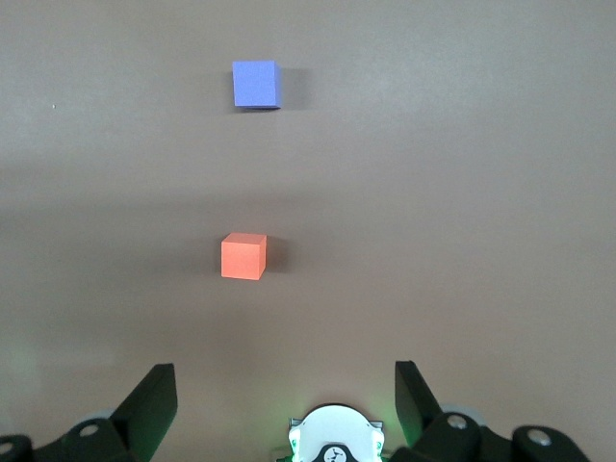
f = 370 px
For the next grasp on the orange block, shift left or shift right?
Left.
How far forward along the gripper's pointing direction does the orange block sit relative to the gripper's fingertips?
About 43.5 centimetres.
